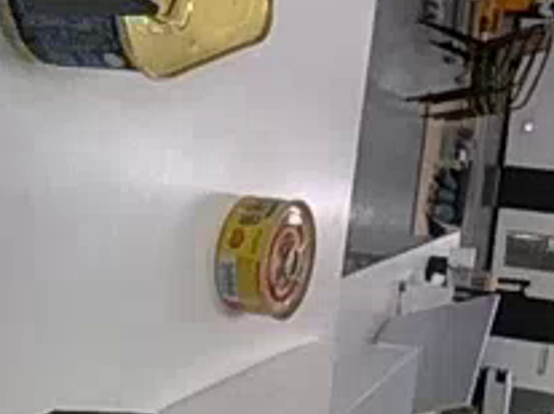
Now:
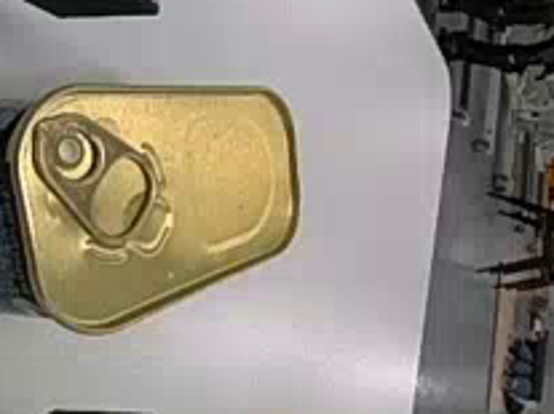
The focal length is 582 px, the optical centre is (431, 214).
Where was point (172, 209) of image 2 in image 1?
out of view
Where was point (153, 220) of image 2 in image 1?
[181, 6]
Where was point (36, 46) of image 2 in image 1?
out of view
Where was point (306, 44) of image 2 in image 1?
out of view
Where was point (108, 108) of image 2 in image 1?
out of view
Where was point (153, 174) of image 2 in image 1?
out of view
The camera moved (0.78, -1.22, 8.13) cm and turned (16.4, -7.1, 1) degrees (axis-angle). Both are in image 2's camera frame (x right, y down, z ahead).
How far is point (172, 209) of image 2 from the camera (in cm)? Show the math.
Match in image 1: out of view, so can't triangulate
Depth by eye ≈ 15.3 cm
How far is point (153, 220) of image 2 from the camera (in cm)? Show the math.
Match in image 1: (181, 6)
Lens distortion: small
With the camera's turn undone = (181, 6) rotated by (-16.4, 7.1, -1) degrees = (272, 189)
Parallax in x = 272 - 153 = 119 px
Pixels from centre = 272 - 431 = -159 px
Depth = (focal length * move right - pixels from centre * move ahead) / parallax = (582 * 0.78 - (-159) * 8.13) / 119 = (453.96 - (-1292.67)) / 119 = 1746.63 / 119 = 14.7 cm
